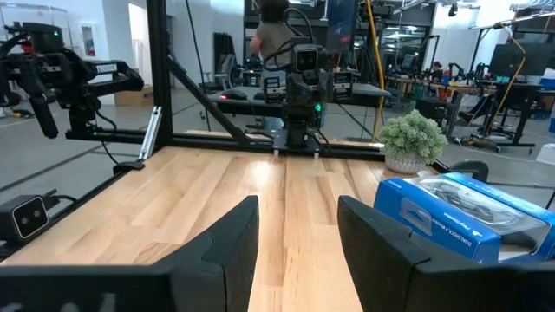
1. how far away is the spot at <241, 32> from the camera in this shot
Close to 5.14m.
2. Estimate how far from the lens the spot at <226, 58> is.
Approximately 4.67m.
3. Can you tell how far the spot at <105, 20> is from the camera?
Close to 4.67m.
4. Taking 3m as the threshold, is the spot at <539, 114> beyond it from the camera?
Yes
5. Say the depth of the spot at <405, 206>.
I'd estimate 0.41m.
